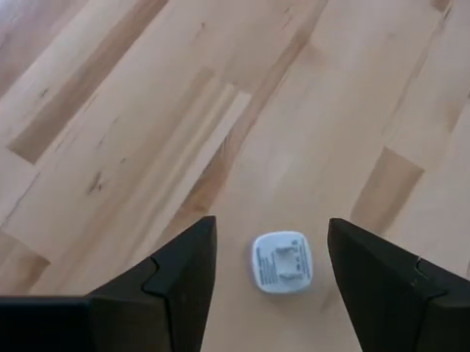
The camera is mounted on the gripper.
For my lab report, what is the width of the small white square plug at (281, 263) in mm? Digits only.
30
